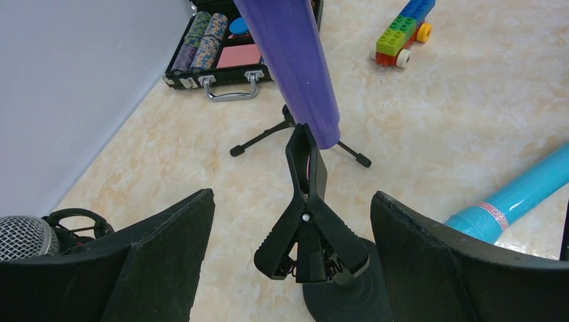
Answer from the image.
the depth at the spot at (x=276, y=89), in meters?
About 0.517 m.
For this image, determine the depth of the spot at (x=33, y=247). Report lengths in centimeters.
About 20.5 cm.
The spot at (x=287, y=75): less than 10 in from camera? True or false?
True.
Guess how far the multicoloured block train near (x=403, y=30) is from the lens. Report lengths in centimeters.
About 43.8 cm.
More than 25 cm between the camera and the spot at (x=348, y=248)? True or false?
False.
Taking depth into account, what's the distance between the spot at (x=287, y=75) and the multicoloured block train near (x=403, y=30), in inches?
About 14.3 in.
